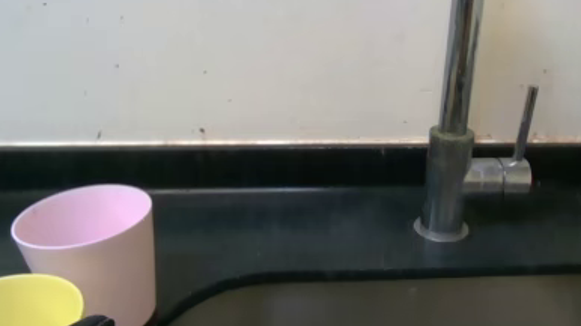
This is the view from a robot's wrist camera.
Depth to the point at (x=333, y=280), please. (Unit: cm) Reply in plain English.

The point at (x=333, y=280) is at a depth of 34.7 cm.

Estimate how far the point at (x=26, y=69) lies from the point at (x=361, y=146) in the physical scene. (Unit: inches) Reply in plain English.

The actual distance between the point at (x=361, y=146) and the point at (x=26, y=69) is close to 12.1 in.

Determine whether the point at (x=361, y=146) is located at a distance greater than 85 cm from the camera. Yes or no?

no

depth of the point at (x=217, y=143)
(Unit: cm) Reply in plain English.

The point at (x=217, y=143) is at a depth of 48.2 cm.

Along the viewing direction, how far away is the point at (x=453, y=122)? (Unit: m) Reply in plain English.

The estimated depth of the point at (x=453, y=122) from the camera is 0.370 m.

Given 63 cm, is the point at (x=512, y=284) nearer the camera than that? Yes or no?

yes

